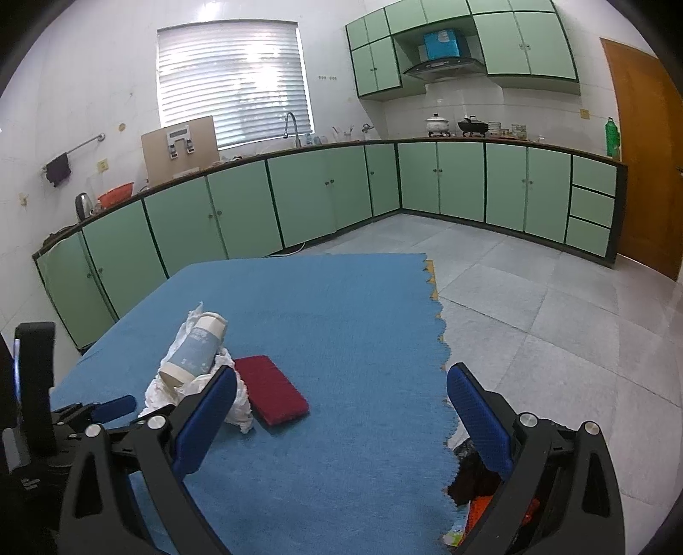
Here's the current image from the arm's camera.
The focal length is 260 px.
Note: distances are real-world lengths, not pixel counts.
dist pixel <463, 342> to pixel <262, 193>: 147.3 centimeters
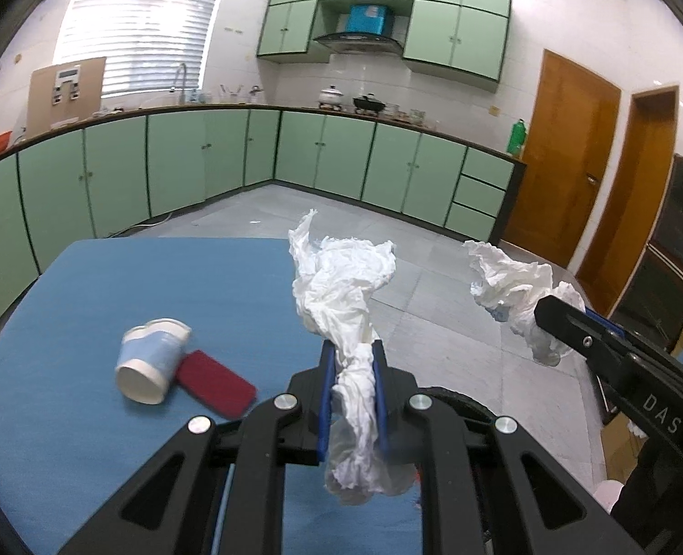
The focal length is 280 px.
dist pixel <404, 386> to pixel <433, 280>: 143.9 centimeters
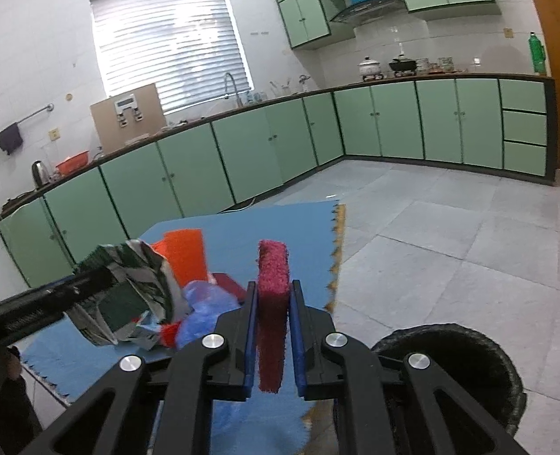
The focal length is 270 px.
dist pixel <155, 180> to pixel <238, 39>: 172.0 centimeters
